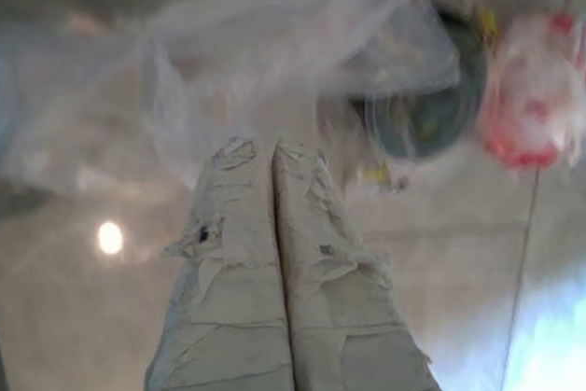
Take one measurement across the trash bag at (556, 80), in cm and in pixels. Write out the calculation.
Physical size ~ 17.8 cm
Edge pixels: (556, 14), (556, 161)
Apparent size = 161 - 14 = 147 px
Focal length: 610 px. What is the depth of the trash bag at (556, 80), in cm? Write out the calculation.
Depth = focal length * physical size / apparent size = 610 * 17.8 / 147 = 73.9 cm
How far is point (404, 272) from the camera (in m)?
0.82
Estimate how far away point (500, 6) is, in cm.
75.9
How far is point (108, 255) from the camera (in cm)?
70.2
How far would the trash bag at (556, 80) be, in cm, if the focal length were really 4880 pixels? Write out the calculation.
Depth = focal length * physical size / apparent size = 4880 * 17.8 / 147 = 590.9 cm
